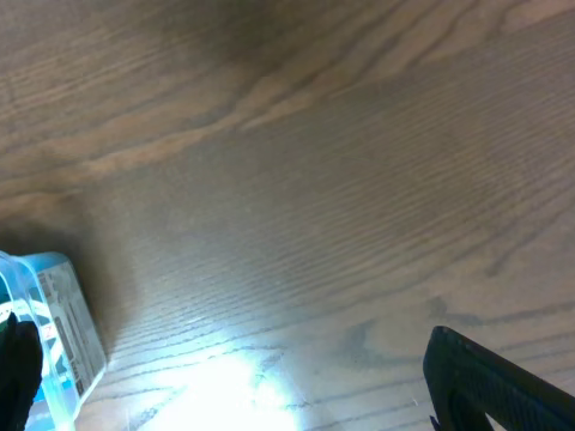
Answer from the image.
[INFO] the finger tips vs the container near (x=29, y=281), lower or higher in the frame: lower
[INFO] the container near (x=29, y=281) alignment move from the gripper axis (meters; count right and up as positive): -0.133, -0.074
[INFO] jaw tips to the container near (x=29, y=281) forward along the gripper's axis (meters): 0.137
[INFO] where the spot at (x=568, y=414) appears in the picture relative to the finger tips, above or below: below
